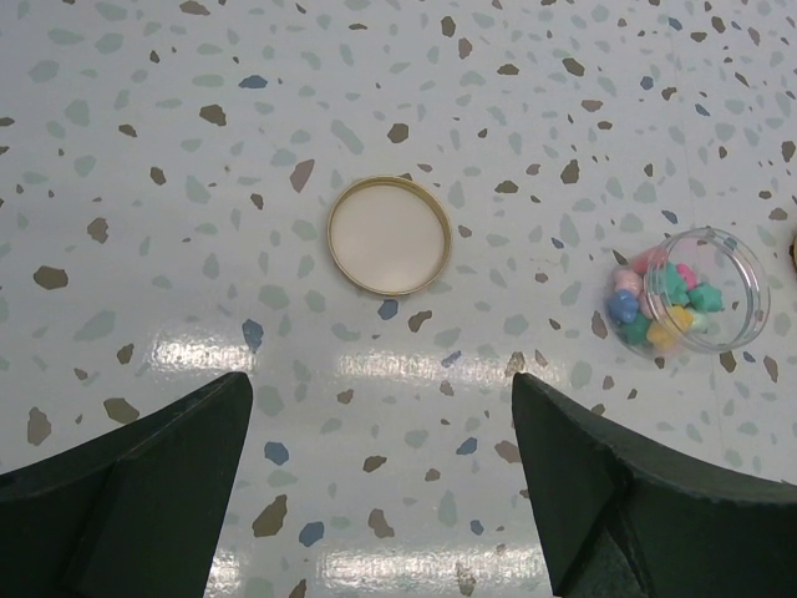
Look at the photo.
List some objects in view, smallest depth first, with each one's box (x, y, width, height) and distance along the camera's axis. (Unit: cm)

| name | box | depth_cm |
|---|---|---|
| colorful small toy | [646, 305, 46, 46] | 33.1 |
| gold jar lid | [328, 176, 124, 121] | 33.8 |
| colorful small toy | [664, 263, 26, 42] | 33.9 |
| colorful small toy | [608, 289, 31, 35] | 34.2 |
| colorful small toy | [689, 283, 35, 30] | 34.3 |
| colorful small toy | [620, 313, 31, 33] | 34.4 |
| clear plastic jar | [606, 227, 164, 131] | 34.6 |
| colorful small toy | [630, 247, 36, 28] | 34.8 |
| colorful small toy | [614, 269, 29, 28] | 35.2 |
| colorful small toy | [686, 308, 23, 26] | 35.4 |
| colorful small toy | [676, 263, 23, 29] | 35.7 |

